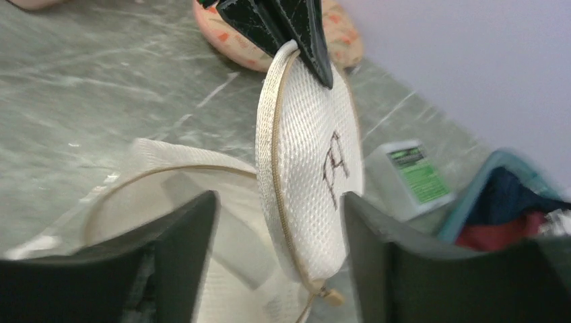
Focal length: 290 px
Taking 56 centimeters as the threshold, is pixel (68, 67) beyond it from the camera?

no

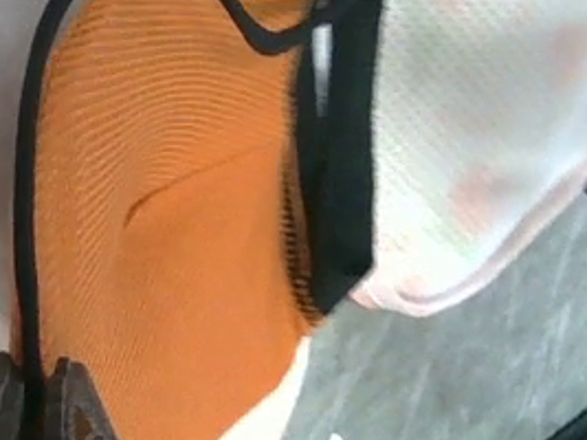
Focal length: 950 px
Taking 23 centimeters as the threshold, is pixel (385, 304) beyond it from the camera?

yes

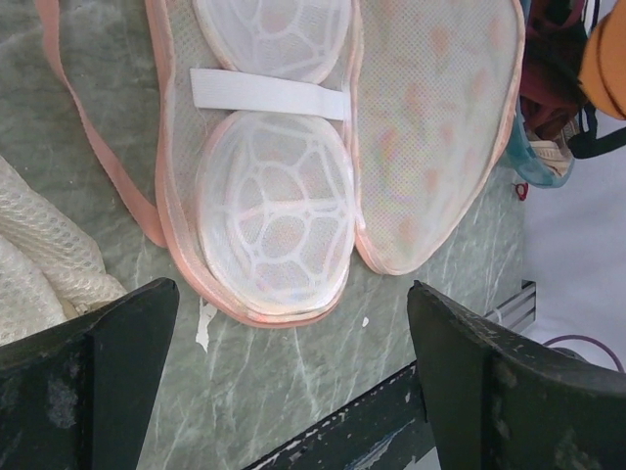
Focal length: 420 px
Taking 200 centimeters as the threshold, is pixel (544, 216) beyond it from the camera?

no

